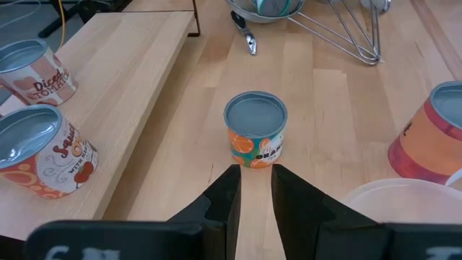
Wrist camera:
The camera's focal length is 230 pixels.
- Grasp planning: width of the orange-labelled can? (in m)
- roughly 0.059 m
- Please report the distance between the lens and the orange-labelled can. (in m)
- roughly 0.220 m
